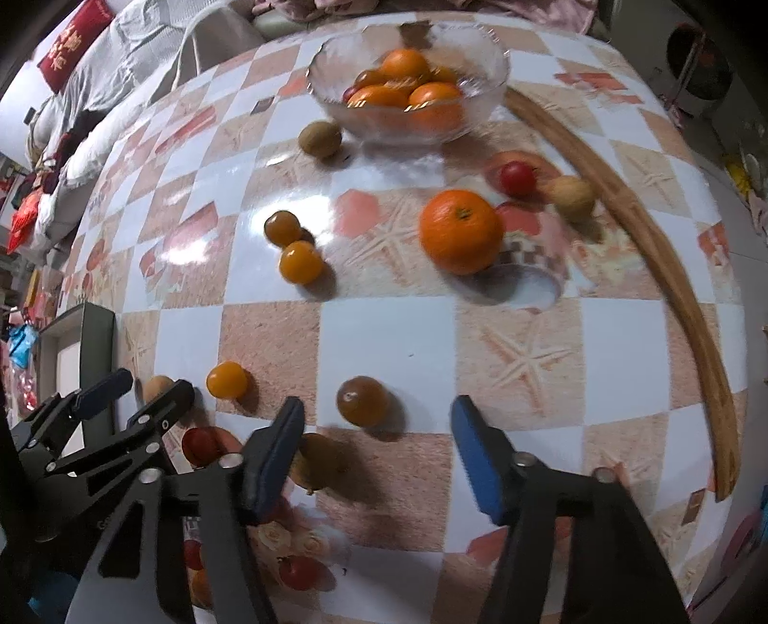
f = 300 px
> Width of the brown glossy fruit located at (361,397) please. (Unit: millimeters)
22
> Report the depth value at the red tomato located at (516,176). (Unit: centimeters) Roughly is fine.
13
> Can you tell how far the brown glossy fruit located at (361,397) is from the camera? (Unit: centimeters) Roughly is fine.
12
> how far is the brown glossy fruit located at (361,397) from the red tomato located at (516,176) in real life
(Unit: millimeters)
132
